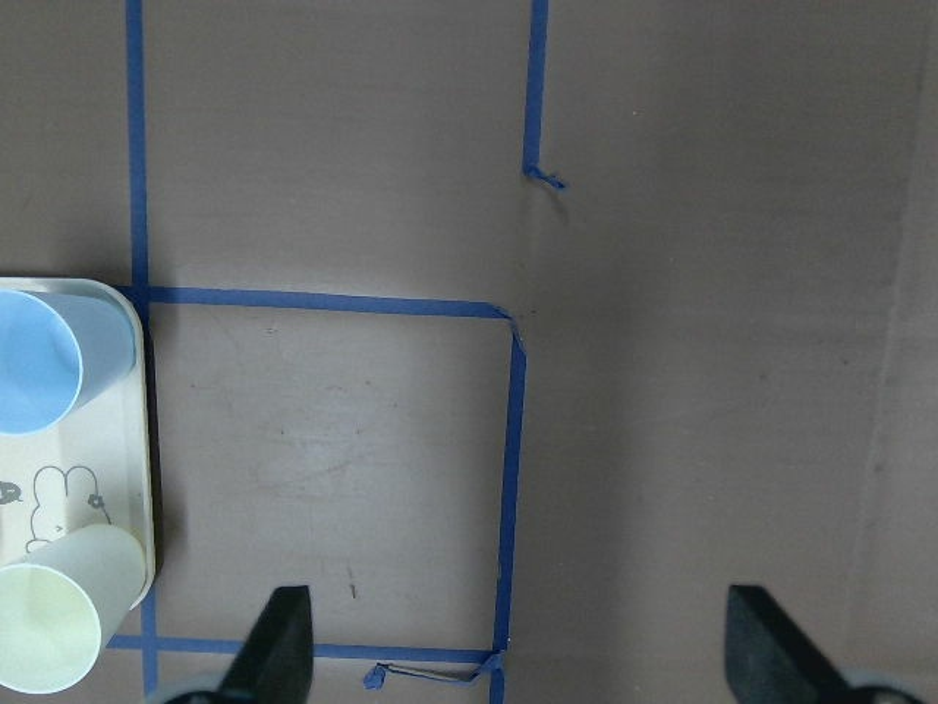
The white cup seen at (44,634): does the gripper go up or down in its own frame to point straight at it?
down
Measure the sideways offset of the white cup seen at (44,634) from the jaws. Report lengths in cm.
left: 27.9 cm
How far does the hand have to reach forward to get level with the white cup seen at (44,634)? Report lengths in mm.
241 mm
